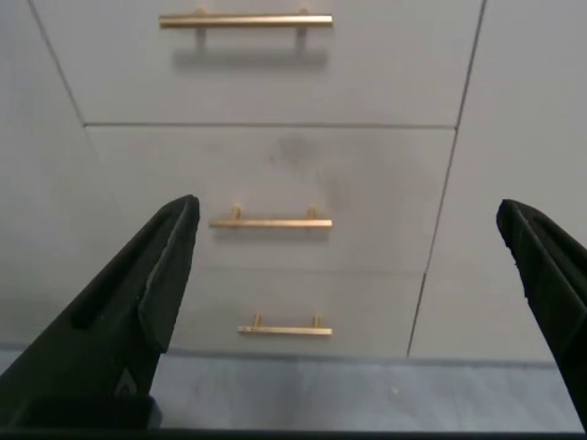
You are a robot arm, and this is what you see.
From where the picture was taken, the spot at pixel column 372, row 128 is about 16.1 inches away.
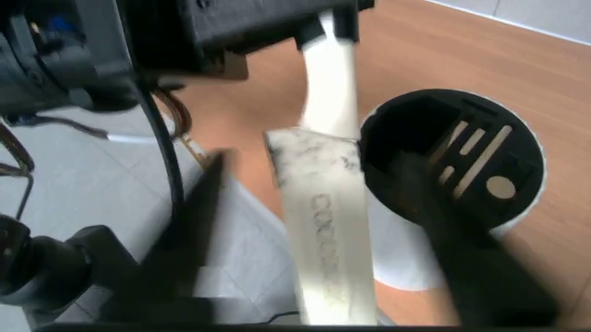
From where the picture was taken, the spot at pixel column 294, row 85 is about 24.8 inches away.
